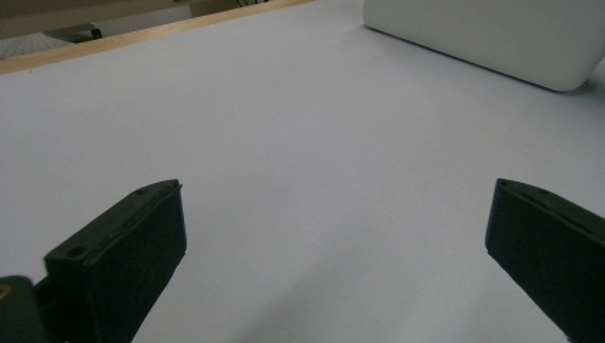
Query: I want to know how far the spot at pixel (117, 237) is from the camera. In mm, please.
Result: 62 millimetres.
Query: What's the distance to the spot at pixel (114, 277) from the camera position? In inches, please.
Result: 2.4 inches.
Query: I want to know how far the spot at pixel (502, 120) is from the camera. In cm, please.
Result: 27.5 centimetres.
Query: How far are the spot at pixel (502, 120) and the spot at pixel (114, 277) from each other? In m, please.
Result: 0.311 metres.
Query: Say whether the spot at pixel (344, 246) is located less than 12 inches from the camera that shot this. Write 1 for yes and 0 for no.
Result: 1
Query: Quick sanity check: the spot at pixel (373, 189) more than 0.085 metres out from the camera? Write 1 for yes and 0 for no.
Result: 1
